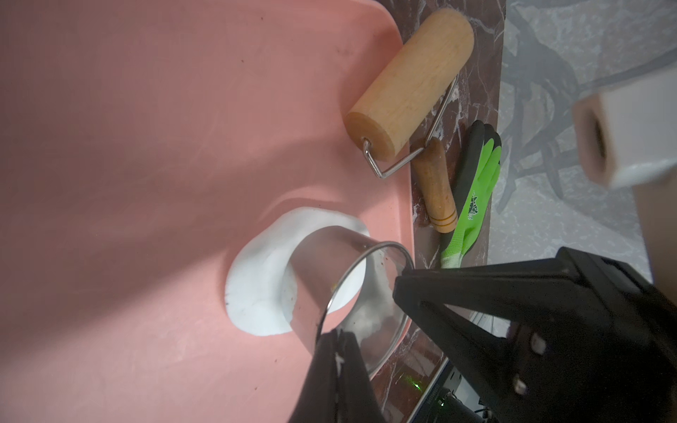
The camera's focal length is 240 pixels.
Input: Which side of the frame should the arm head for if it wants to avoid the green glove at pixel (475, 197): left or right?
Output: left
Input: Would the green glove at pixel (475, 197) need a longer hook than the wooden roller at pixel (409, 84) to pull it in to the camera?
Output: yes
